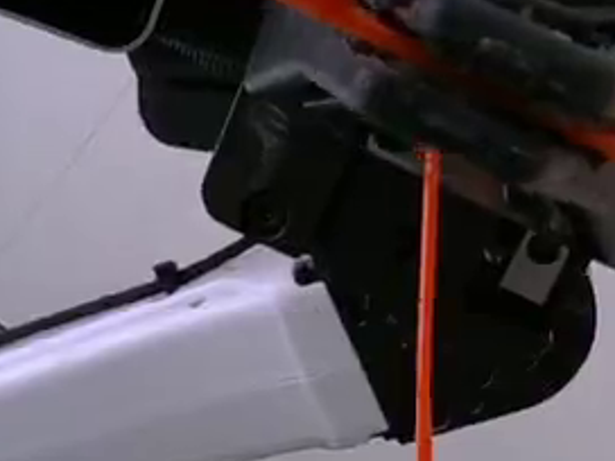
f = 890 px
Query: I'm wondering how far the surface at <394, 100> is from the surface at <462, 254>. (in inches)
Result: 3.8 in.
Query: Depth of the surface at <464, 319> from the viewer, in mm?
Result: 161 mm.
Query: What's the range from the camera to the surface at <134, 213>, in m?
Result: 0.825 m.
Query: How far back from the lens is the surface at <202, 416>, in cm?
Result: 26.4 cm.
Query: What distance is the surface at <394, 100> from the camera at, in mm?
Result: 64 mm.
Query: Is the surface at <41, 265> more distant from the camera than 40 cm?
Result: Yes.
